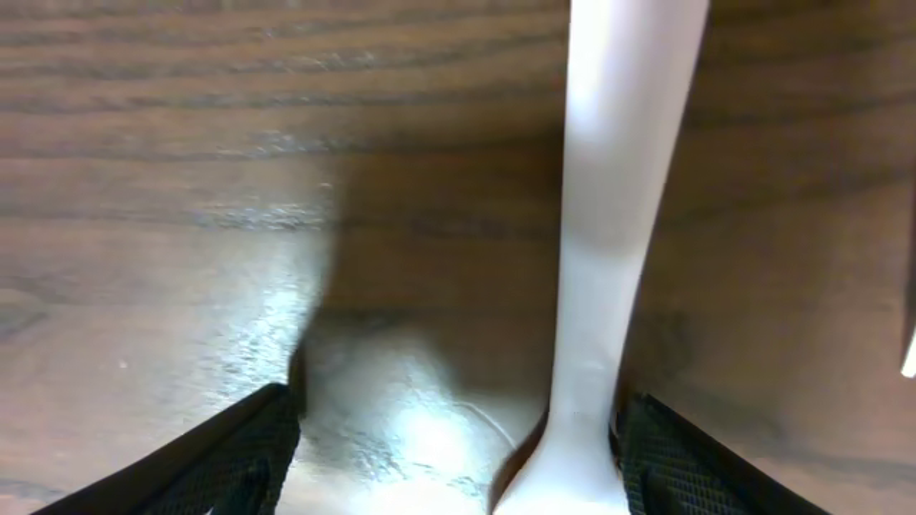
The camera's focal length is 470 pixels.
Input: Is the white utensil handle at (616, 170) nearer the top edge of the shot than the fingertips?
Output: Yes.
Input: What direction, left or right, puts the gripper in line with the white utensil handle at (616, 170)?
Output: Right.
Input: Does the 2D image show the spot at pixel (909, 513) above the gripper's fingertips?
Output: No.
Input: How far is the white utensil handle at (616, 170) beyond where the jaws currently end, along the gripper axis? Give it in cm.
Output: 1.3 cm.
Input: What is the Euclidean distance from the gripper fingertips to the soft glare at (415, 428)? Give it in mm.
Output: 11 mm.
